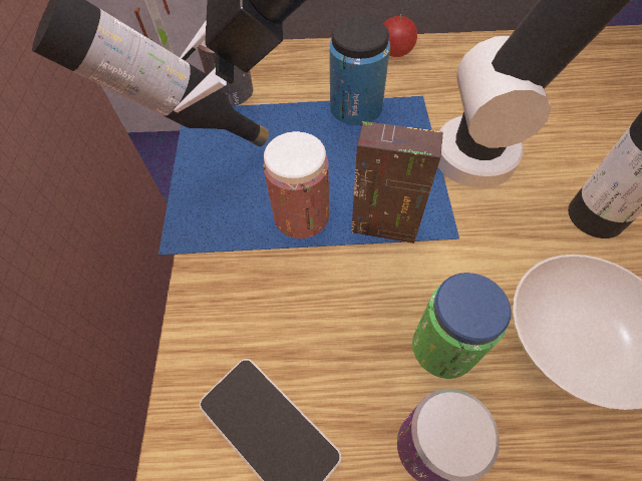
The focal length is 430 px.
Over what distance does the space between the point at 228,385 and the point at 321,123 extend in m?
0.438

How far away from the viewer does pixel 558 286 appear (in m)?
0.537

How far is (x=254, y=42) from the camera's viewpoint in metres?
0.460

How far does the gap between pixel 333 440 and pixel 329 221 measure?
284 millimetres

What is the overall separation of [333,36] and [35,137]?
1.692ft

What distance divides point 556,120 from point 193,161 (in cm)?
59.5

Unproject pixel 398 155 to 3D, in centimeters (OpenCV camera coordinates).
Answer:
(8.2, -9.0, 45.4)

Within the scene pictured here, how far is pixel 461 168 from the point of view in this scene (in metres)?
0.615

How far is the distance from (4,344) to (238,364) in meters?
0.385

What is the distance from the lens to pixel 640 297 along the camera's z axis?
0.505m

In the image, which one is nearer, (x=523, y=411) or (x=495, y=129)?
(x=523, y=411)

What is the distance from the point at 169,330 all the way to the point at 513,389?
1.359 feet

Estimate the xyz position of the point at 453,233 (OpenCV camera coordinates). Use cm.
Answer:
(18.4, -0.9, 59.7)

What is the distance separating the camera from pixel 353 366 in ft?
1.661

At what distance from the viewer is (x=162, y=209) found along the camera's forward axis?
1.261 metres

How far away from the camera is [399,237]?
586mm

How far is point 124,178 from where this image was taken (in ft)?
3.381

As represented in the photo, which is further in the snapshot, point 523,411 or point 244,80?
point 244,80

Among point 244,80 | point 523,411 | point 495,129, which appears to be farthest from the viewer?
point 244,80

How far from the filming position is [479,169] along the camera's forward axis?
2.002 feet

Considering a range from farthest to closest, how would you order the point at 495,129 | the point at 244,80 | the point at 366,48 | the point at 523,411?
the point at 244,80, the point at 366,48, the point at 495,129, the point at 523,411

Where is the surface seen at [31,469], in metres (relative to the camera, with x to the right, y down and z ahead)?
(-0.453, 0.359, 0.673)
